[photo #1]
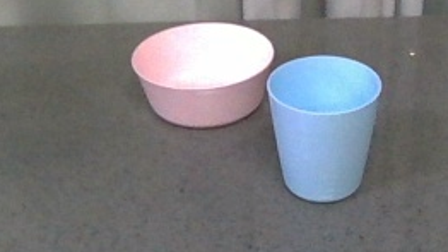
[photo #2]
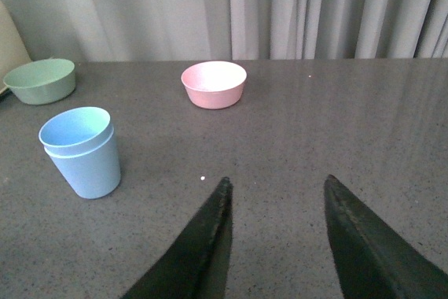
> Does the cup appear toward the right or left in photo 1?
right
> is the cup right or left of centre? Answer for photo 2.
left
